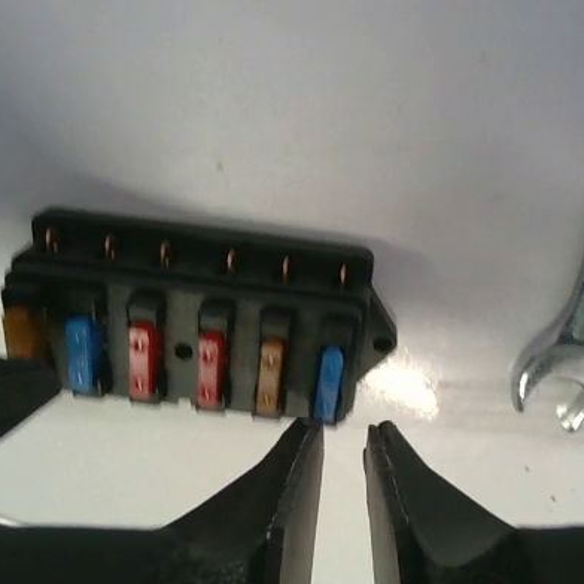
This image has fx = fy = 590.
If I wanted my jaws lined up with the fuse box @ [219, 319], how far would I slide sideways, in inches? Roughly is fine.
left by 1 in
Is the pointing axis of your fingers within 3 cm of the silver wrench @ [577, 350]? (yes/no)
no
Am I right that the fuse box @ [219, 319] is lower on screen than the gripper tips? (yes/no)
no
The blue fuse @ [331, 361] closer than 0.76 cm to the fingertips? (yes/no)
no
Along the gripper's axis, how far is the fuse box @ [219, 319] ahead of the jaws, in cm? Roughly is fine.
~2 cm
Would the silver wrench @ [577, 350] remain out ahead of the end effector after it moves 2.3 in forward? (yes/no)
no
